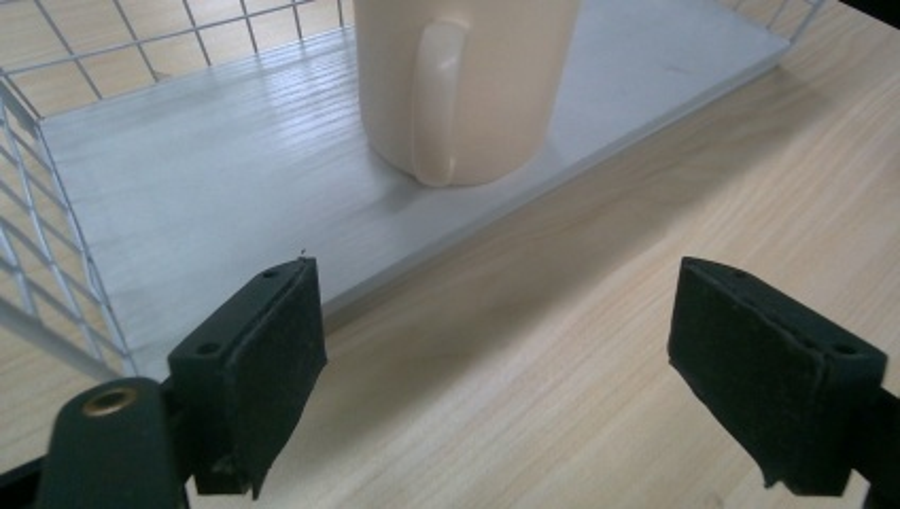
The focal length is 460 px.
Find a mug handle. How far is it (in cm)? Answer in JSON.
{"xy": [438, 58], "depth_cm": 12.8}
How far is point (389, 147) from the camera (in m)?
0.19
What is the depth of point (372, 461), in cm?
15.0
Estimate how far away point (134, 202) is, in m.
0.18
